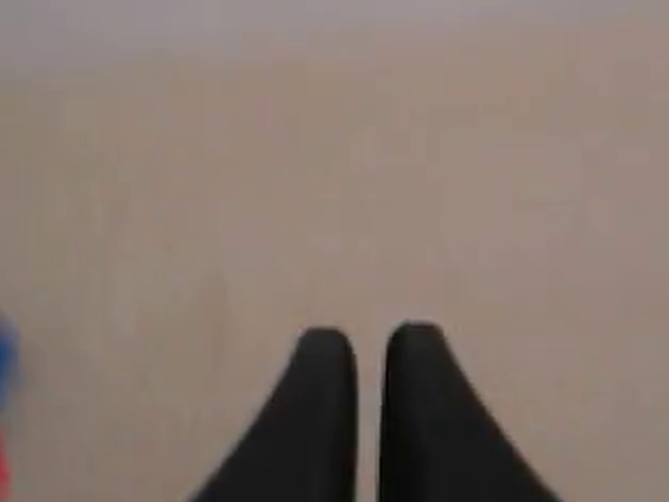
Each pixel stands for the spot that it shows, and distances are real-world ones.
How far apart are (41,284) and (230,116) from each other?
0.499 ft

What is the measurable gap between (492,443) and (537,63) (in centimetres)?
55.4

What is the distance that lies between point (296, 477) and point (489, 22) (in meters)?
0.569

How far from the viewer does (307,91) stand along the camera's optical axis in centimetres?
65.1

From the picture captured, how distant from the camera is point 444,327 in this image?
499 mm

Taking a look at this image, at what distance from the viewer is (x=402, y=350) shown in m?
0.118

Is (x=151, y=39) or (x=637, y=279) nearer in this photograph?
(x=637, y=279)

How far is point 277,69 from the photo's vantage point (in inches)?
26.28

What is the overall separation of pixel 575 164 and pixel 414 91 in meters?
0.118

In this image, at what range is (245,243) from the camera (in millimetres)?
568

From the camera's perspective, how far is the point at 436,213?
1.818ft

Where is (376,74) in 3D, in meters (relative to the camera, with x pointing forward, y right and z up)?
(0.648, 0.026, 0.110)

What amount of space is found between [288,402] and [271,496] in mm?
16

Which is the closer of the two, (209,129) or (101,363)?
(101,363)

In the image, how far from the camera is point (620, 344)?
47.1 cm

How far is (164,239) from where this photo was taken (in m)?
0.584

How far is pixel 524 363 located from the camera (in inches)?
18.68

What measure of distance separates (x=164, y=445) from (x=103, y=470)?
0.088 ft

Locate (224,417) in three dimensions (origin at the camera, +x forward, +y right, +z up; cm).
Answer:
(48.7, -4.9, -7.3)

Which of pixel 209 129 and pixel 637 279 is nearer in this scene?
pixel 637 279

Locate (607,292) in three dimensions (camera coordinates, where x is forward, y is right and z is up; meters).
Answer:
(0.494, 0.127, -0.019)
